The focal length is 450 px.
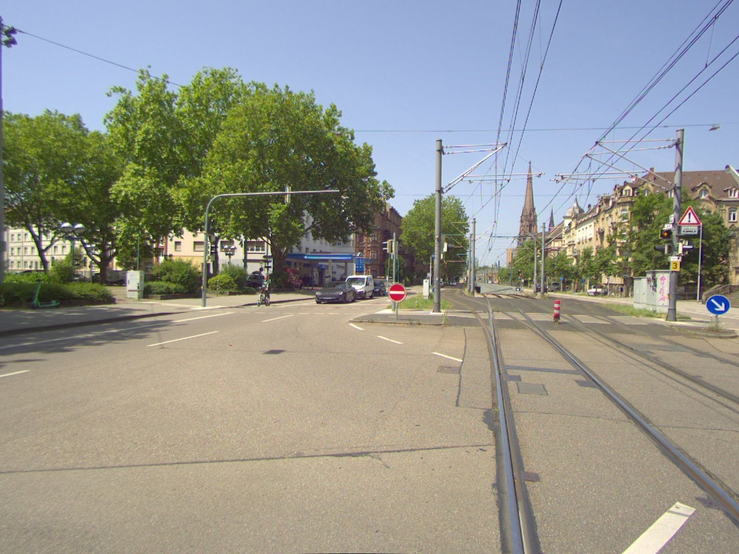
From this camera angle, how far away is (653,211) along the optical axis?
55.3 m

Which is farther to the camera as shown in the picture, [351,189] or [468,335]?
[351,189]

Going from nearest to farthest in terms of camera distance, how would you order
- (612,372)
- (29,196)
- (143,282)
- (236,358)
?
1. (612,372)
2. (236,358)
3. (143,282)
4. (29,196)

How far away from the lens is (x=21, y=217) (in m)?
55.1

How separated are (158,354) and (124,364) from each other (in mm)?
1175

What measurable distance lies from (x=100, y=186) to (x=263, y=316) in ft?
139

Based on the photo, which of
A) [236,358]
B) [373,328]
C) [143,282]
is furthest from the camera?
[143,282]

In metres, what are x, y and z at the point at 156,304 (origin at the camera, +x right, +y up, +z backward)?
(-11.05, -1.35, -23.24)

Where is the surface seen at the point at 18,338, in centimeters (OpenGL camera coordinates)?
(-928, -157, -1175)

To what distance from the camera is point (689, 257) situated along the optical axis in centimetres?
5151

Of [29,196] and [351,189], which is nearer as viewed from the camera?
[351,189]

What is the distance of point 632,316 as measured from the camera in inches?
741

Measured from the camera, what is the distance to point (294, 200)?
142ft

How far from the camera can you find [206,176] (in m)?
39.4

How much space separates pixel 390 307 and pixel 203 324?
8916 mm

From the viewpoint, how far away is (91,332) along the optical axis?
1295 centimetres

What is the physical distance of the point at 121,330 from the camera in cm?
1347

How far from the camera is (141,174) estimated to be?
46.3 m

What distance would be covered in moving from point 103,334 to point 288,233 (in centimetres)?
2823

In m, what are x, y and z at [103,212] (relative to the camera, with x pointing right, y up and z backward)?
(-30.31, 7.10, -51.01)

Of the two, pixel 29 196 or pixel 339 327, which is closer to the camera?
pixel 339 327

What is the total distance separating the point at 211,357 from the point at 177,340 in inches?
130

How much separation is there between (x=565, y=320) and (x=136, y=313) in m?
16.4
